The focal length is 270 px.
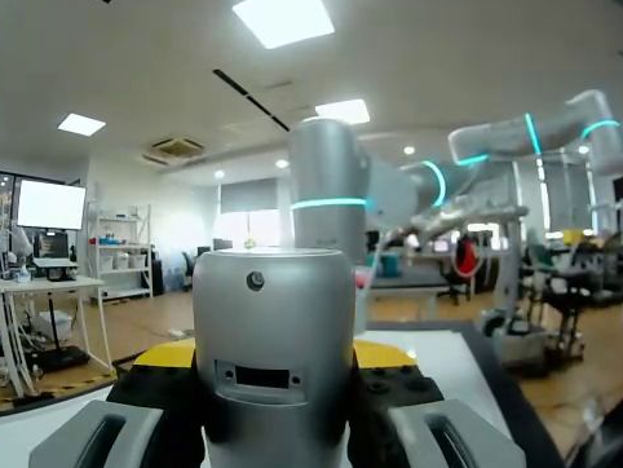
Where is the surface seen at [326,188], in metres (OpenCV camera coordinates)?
(0.018, -0.055, 0.325)

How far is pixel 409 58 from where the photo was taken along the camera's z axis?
6.825ft

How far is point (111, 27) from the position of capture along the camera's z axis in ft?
3.952

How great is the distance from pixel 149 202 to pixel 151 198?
0.345 ft

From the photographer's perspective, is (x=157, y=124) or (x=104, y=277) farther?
(x=104, y=277)

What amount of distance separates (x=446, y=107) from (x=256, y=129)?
2640mm

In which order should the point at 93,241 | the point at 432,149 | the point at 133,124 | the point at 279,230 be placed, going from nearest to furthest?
the point at 133,124 → the point at 93,241 → the point at 432,149 → the point at 279,230

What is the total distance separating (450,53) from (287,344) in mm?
2834

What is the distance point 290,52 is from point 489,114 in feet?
9.345

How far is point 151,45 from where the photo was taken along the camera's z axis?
1.576 m

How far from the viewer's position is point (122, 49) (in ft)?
4.893

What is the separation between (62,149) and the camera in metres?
2.944

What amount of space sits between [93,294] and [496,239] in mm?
7053

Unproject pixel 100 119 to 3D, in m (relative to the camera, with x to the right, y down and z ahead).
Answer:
(-2.648, -1.459, 2.486)

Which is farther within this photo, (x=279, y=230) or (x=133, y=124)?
(x=279, y=230)

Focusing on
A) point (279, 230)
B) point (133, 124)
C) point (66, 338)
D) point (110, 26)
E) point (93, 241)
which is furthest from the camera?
point (279, 230)

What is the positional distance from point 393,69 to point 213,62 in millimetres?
1726

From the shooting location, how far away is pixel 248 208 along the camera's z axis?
5.484m

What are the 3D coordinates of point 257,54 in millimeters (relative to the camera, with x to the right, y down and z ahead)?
(-431, -1575, 2003)

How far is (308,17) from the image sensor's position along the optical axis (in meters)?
1.519

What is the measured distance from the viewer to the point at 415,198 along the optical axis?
0.410 meters

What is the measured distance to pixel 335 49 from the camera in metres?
2.000
